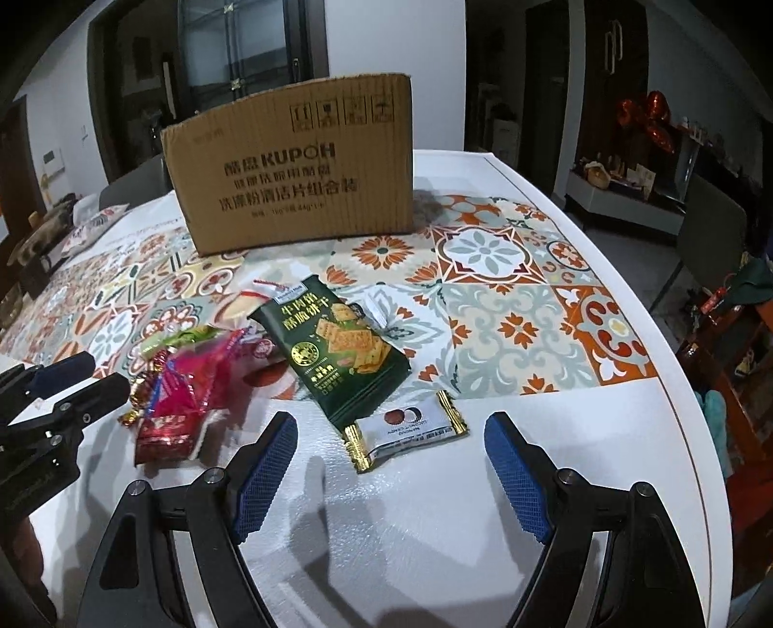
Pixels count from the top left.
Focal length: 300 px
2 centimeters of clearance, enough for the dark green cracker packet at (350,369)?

no

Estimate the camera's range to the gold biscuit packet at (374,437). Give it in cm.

13.1 centimeters

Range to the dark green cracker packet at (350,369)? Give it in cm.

14.6 centimeters

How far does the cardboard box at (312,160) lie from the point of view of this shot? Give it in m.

0.211 meters

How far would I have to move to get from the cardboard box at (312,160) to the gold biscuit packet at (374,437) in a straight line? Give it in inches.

8.5 inches

